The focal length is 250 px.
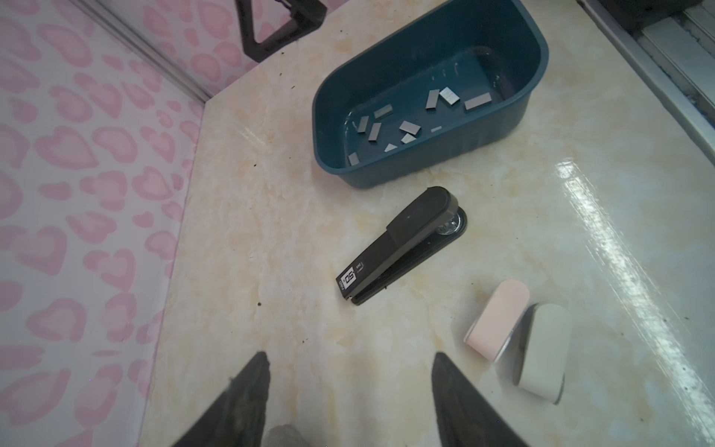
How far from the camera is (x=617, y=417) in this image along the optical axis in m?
0.175

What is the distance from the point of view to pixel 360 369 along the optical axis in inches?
10.49

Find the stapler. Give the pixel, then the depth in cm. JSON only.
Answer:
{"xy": [403, 244], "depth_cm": 23.6}

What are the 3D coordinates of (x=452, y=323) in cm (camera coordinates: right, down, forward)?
(10.0, 9.0, 24.1)

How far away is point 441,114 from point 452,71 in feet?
0.210

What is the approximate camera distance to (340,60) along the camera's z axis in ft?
1.498

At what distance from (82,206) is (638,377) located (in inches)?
28.23

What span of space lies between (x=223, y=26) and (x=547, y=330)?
2.535 feet

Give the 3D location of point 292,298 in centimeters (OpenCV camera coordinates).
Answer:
(-7.4, 9.5, 33.6)

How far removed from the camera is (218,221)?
1.555ft

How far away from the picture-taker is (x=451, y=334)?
0.780 ft

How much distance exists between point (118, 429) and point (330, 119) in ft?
1.832

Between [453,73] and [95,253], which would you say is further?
[95,253]

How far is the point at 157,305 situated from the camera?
48.6 centimetres

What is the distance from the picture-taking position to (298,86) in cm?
49.4

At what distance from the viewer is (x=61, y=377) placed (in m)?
0.359

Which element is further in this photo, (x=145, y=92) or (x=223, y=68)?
(x=223, y=68)

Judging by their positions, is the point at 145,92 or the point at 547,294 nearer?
the point at 547,294
